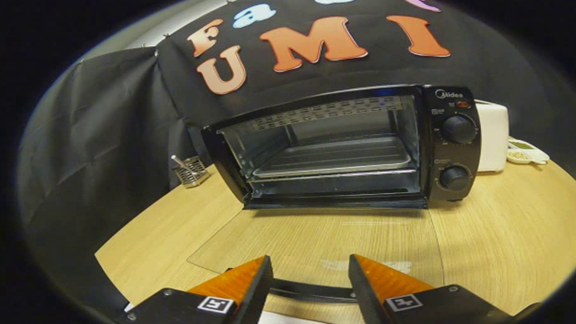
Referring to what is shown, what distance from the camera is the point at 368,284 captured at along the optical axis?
7.4cm

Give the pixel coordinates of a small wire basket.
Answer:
(191,171)

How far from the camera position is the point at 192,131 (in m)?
0.826

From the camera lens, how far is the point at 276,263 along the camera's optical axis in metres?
0.174

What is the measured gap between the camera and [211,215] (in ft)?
1.058

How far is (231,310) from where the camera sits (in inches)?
2.09

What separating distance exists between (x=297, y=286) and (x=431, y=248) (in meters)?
0.170

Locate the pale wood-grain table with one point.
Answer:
(504,250)

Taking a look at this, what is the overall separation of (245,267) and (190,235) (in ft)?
0.803

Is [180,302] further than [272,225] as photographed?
No

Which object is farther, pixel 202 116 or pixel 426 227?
pixel 202 116

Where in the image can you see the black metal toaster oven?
[342,147]

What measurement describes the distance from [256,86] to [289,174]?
0.651m

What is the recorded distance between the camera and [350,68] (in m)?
0.590

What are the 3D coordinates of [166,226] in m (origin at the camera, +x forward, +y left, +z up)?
(0.326, 0.343, -0.150)

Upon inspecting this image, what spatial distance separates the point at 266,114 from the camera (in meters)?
0.221

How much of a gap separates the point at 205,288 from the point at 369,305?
109mm

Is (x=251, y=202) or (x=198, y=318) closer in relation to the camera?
(x=198, y=318)

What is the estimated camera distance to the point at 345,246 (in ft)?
0.554

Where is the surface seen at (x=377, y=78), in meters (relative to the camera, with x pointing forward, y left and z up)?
(0.565, -0.376, 0.400)
